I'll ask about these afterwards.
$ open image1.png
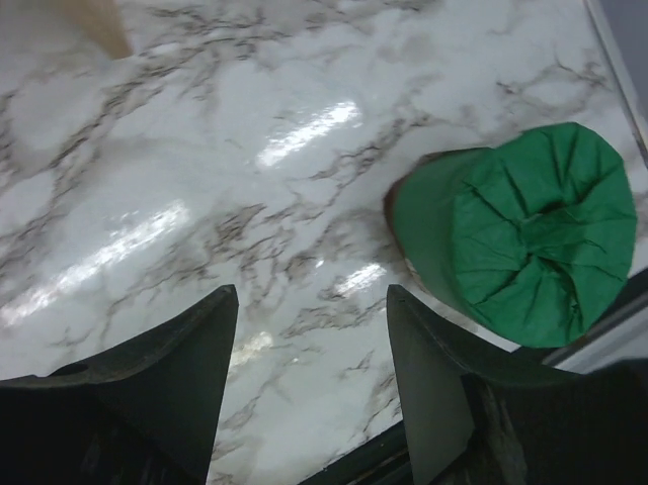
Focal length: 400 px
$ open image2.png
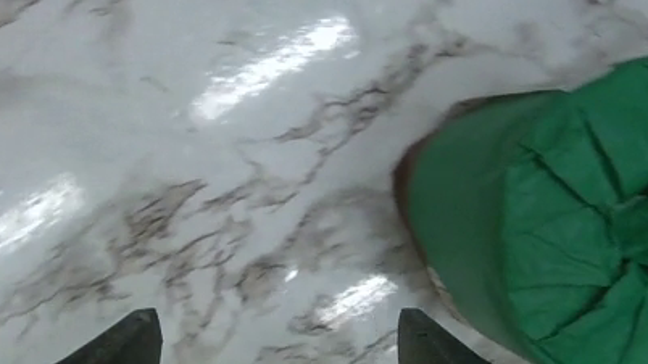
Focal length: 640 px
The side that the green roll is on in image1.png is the right.
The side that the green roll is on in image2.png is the right.
